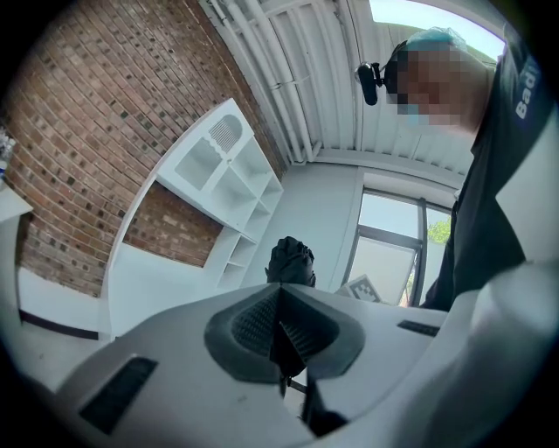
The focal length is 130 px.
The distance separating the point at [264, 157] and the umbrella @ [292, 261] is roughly 106 cm.
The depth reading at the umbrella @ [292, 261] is 22 cm.
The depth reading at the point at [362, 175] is 157 cm.
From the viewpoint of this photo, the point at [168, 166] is 47 cm away.
